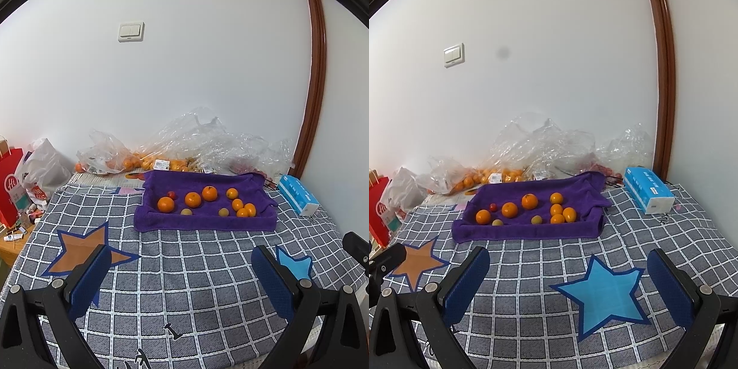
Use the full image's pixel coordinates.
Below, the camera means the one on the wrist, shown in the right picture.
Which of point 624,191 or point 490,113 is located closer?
point 624,191

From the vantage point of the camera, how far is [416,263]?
32.8 cm

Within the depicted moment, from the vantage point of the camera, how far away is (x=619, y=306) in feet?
0.775

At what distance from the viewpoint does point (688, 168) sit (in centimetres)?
52.9

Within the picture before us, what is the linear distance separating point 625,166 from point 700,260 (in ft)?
1.394

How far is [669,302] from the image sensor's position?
66 mm

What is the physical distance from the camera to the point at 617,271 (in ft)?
0.980

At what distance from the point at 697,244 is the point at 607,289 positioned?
9.19 inches

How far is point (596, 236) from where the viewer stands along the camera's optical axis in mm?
385

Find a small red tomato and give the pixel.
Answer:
[493, 206]

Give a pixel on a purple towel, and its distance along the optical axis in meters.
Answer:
(520, 231), 0.393 meters

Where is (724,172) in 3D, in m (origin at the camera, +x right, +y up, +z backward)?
(0.476, 0.045, -0.351)

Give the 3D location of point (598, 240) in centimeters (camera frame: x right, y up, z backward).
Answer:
(9.7, -12.1, -37.6)

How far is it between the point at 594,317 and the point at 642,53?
813 millimetres

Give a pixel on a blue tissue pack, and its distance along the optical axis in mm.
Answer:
(649, 189), 420 mm

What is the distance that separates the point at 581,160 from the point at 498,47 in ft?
1.690

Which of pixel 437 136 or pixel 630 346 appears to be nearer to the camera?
pixel 630 346

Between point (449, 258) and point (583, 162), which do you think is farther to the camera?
point (583, 162)

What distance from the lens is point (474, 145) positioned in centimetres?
67.4

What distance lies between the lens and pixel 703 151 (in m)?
0.442
